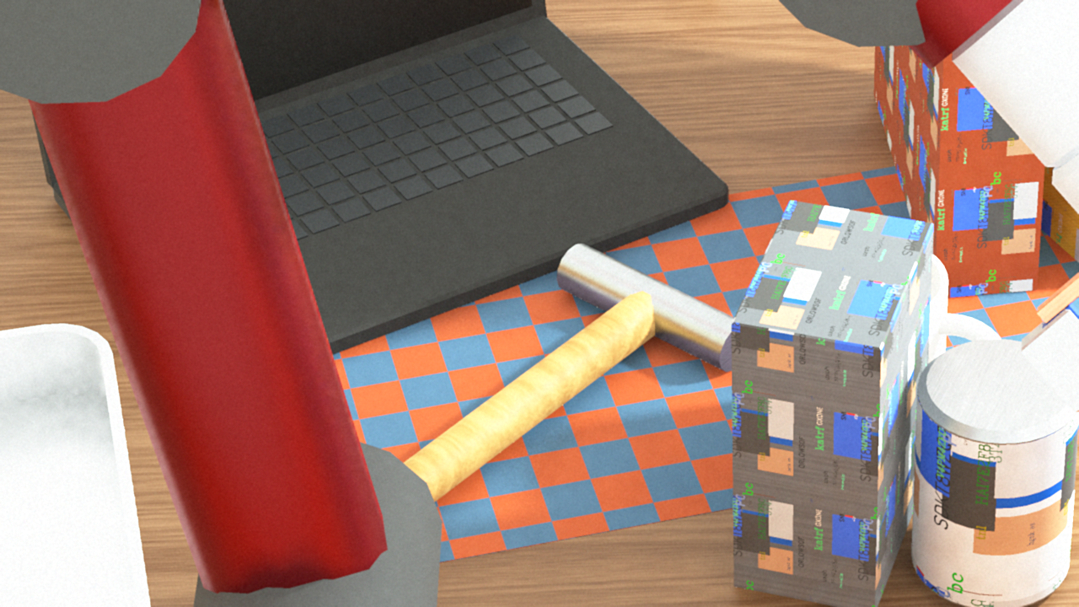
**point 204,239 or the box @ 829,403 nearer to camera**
point 204,239

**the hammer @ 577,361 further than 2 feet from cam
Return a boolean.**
True

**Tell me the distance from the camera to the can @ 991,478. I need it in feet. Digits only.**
4.9

